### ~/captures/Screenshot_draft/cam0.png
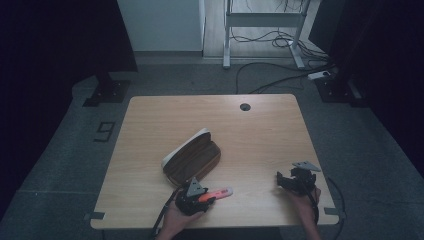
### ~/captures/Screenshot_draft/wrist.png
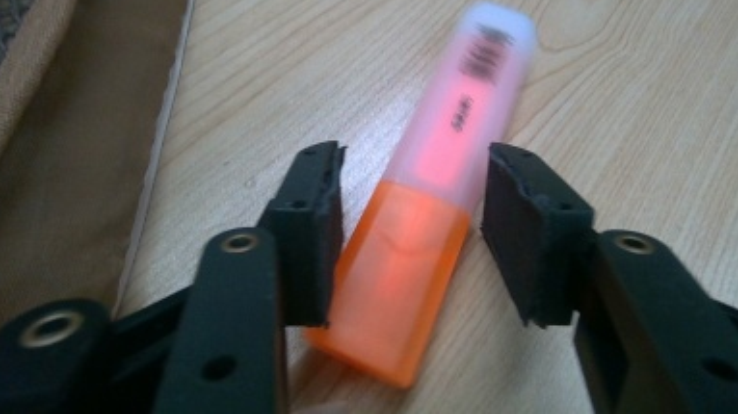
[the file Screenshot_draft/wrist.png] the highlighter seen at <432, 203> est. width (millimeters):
23
